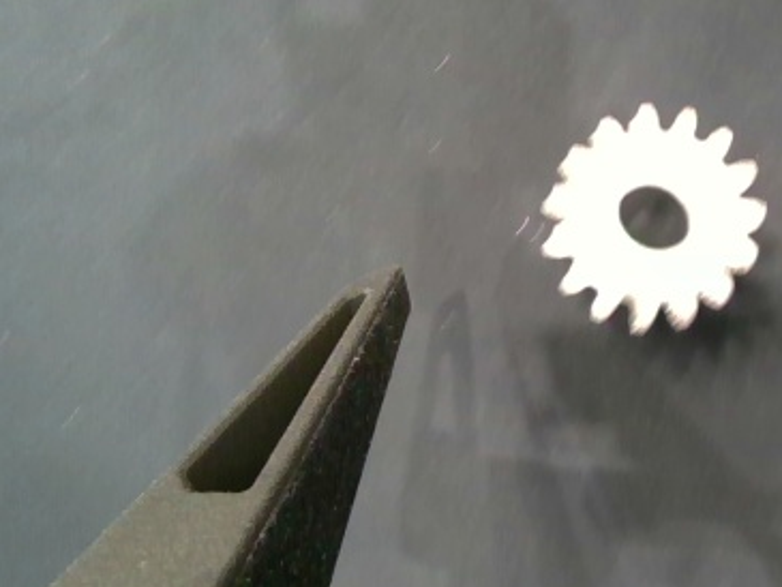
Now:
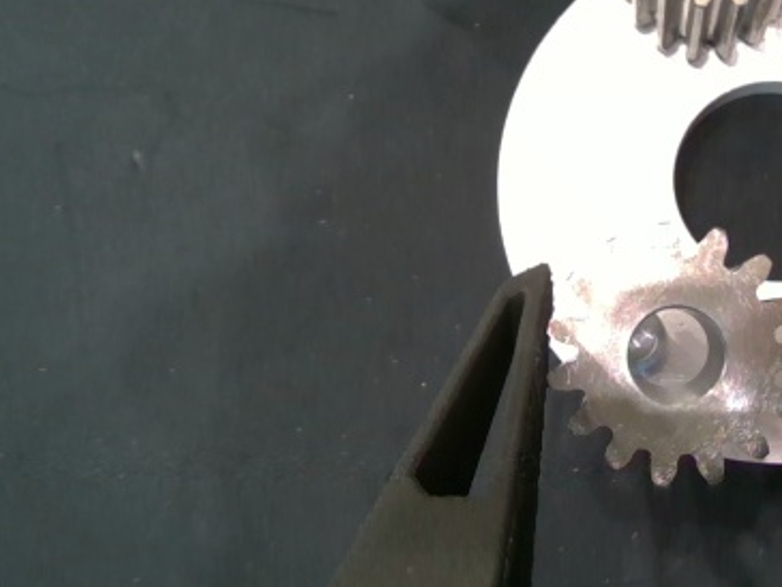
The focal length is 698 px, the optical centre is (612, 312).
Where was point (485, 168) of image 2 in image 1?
out of view
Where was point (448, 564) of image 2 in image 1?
on the gripper
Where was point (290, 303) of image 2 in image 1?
out of view
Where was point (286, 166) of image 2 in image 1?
out of view
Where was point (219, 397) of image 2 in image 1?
out of view
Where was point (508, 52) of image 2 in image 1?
out of view
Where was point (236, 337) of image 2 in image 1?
out of view
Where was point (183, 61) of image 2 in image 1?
out of view
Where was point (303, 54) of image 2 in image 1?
out of view
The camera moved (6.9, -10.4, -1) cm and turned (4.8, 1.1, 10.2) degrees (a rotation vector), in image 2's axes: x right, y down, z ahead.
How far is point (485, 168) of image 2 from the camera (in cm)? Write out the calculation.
Same point in image 1: out of view, so can't triangulate
Estimated depth ≈ 18.6 cm
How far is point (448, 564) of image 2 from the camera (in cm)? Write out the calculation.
Same point in image 1: it moves with the camera, so can't triangulate
Estimated depth ≈ 6.8 cm
